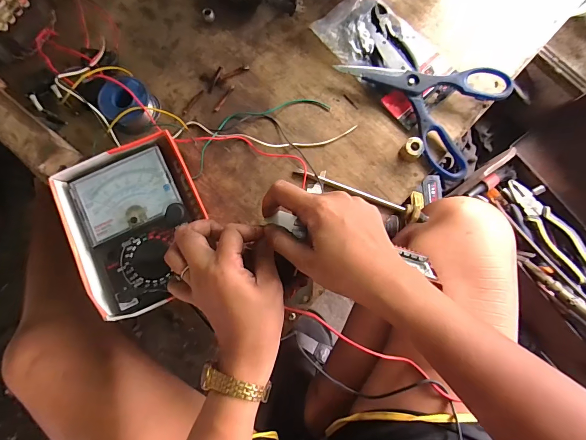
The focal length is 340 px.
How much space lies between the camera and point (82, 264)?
0.335 m

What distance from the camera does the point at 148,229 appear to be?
1.127 feet

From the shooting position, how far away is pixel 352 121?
0.402 metres

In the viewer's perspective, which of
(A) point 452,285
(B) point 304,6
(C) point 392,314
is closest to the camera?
(C) point 392,314

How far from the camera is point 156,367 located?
447mm

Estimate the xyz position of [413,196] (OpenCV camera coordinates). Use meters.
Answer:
(0.200, -0.039, 0.563)

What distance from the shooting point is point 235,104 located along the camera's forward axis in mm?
402

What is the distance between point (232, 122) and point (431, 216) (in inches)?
10.39

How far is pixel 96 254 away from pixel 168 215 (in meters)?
0.080

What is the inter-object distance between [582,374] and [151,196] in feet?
2.442

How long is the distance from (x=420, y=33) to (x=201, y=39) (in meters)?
0.271

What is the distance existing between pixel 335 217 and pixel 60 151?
0.986ft

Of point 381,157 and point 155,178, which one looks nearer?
point 155,178

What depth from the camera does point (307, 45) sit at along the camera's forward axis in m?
0.414

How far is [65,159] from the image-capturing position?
0.367 meters

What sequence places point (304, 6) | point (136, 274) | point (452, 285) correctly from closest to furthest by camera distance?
point (136, 274) < point (452, 285) < point (304, 6)

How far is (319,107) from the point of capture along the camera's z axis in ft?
1.329

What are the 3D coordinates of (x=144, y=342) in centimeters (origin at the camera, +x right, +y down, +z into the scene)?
(-28.7, 23.7, 66.1)

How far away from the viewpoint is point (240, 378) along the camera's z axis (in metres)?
0.274

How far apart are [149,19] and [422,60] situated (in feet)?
1.113

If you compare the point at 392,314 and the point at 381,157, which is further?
the point at 381,157

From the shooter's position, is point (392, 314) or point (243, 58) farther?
point (243, 58)

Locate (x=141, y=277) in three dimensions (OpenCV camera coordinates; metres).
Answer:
(-0.149, 0.057, 0.338)
